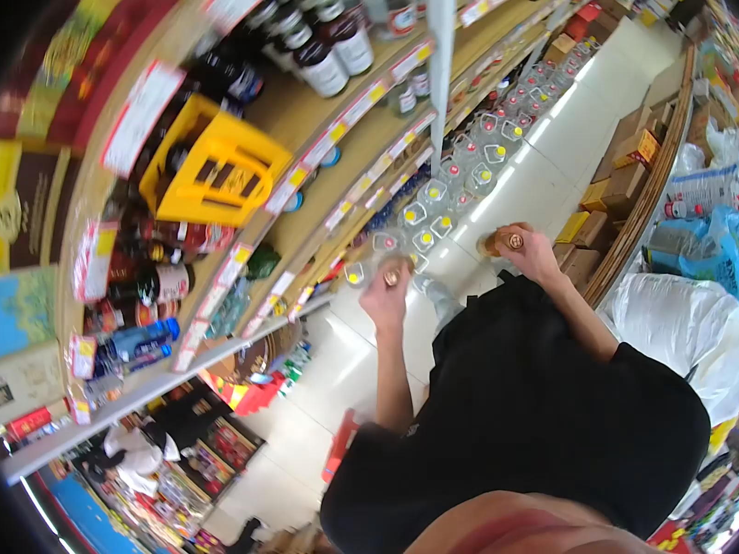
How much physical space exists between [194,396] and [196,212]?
2197 millimetres

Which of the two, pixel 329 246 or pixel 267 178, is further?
pixel 329 246

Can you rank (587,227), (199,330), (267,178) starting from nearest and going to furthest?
1. (267,178)
2. (199,330)
3. (587,227)

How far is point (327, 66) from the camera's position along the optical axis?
0.964 feet

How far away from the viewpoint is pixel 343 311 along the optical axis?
1653mm

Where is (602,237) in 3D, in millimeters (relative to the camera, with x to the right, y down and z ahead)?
(1076, -188, 979)

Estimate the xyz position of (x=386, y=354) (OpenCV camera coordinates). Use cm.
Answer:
(3.2, 15.1, 53.7)

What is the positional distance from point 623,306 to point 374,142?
3.067 ft

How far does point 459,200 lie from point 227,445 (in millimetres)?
2222

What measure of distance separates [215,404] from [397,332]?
2.051 m

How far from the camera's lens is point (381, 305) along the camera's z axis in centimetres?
52.8

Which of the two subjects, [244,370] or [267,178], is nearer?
[267,178]

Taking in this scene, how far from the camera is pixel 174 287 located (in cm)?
40.7

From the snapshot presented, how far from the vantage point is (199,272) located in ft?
1.499

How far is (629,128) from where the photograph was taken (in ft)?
3.084

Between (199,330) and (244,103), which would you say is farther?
(199,330)

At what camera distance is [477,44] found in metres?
0.537

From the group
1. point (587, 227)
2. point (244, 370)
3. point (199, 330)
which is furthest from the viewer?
point (587, 227)

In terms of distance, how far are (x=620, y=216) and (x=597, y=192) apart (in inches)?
13.24

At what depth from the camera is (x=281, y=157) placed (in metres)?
0.374

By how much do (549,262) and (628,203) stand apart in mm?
972

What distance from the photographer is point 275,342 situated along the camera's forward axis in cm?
105.8

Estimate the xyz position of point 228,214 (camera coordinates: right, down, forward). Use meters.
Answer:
(-0.207, -0.090, 0.369)
